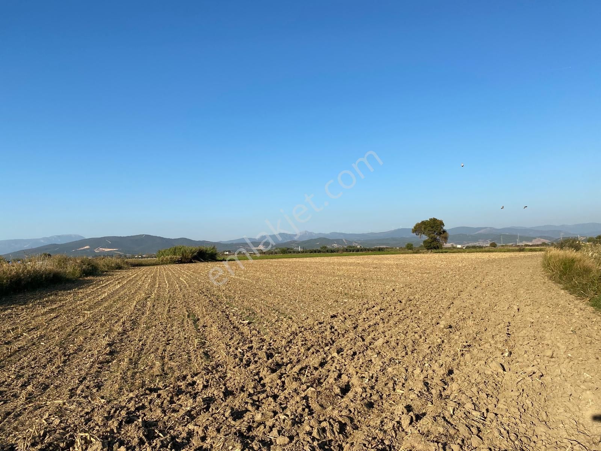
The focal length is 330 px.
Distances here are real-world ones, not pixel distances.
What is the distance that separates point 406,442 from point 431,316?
21.1ft

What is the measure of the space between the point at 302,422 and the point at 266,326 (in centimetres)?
498

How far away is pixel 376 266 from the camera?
33.3 meters

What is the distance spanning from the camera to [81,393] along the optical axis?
495cm

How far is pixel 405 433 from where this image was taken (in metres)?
3.91

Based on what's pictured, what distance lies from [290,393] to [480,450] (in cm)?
248

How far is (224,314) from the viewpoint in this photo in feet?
35.6

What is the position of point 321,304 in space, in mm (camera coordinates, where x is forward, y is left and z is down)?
(12234, -777, 2881)

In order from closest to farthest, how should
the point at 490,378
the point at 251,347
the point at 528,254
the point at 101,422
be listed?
the point at 101,422
the point at 490,378
the point at 251,347
the point at 528,254

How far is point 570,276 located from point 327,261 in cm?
3388

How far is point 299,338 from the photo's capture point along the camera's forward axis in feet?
25.4

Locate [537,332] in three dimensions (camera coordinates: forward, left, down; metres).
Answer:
(7.54, -5.35, 2.42)

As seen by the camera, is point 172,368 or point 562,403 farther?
point 172,368

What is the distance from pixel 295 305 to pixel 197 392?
7.18 metres

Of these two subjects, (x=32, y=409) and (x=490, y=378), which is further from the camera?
(x=490, y=378)

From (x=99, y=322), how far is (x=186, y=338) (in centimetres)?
370

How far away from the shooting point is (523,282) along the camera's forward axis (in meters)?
17.3

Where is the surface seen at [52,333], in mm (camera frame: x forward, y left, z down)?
(8547, 6346, 2772)

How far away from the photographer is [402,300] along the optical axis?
12336 millimetres

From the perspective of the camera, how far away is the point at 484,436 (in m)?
3.85

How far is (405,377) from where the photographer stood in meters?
5.41

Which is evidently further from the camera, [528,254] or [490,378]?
[528,254]

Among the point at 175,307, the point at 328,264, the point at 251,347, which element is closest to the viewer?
the point at 251,347
